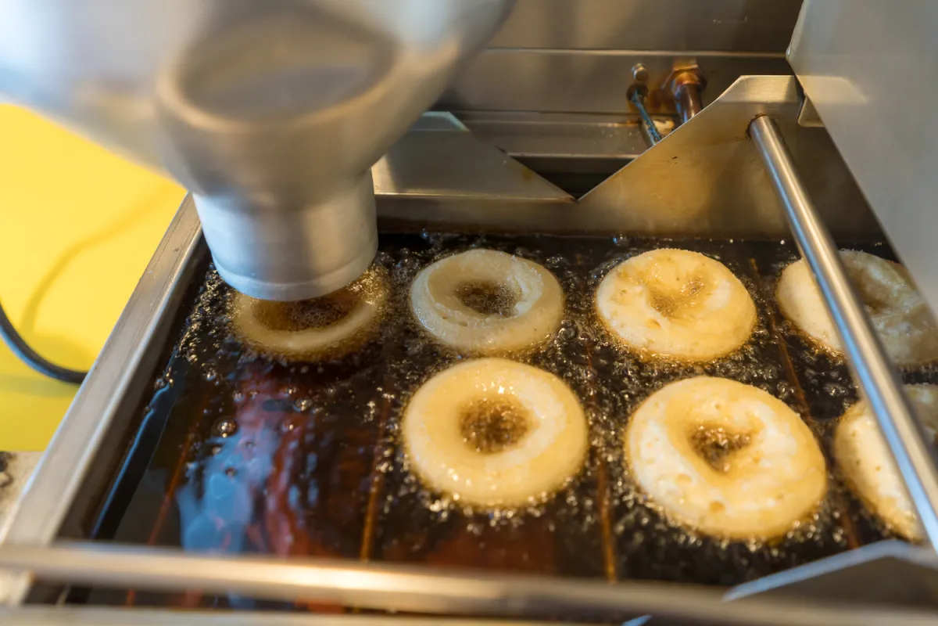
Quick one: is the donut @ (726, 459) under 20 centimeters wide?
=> Yep.
